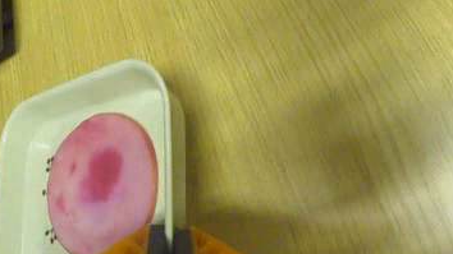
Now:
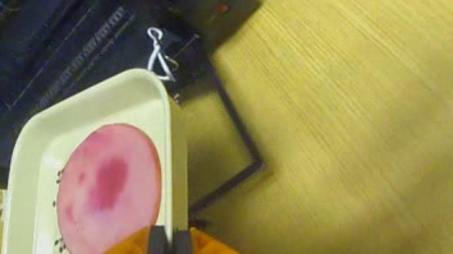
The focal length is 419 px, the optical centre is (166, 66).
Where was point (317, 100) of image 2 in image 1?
hidden
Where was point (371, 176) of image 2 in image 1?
out of view
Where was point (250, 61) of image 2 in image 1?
out of view
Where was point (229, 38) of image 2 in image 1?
out of view
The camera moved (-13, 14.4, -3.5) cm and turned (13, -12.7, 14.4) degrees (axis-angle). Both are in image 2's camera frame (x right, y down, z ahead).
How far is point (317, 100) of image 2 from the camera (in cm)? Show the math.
In image 1: hidden, so can't triangulate
Estimated depth ≈ 30.1 cm
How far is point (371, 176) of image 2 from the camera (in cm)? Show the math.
In image 1: out of view, so can't triangulate
Estimated depth ≈ 24.9 cm
